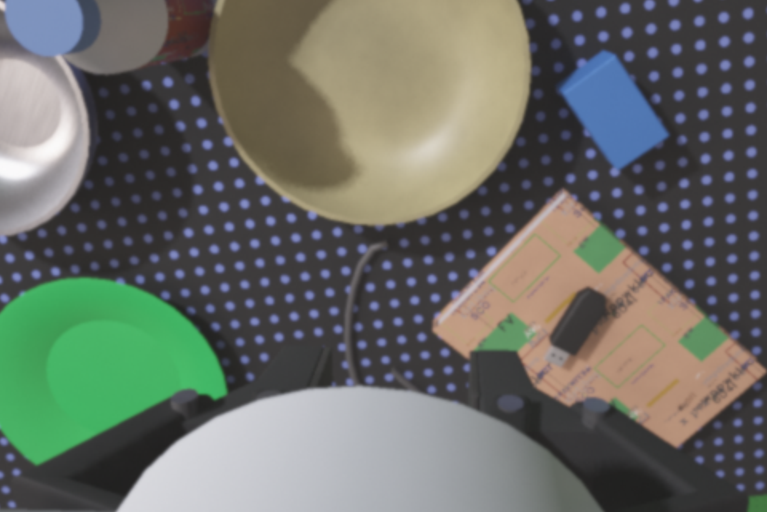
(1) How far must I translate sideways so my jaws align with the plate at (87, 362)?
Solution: 0.231 meters left
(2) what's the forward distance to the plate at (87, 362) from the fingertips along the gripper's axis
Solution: around 0.249 meters
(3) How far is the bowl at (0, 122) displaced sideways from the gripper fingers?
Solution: 0.258 meters left
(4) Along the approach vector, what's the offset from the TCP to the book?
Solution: around 0.232 meters
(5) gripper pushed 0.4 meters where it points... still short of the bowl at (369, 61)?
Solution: no
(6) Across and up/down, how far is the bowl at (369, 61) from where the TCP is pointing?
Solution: 0.036 meters left and 0.050 meters up
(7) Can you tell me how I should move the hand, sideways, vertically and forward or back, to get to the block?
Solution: 0.096 meters right, 0.027 meters up and 0.213 meters forward
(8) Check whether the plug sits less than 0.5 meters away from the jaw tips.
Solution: yes
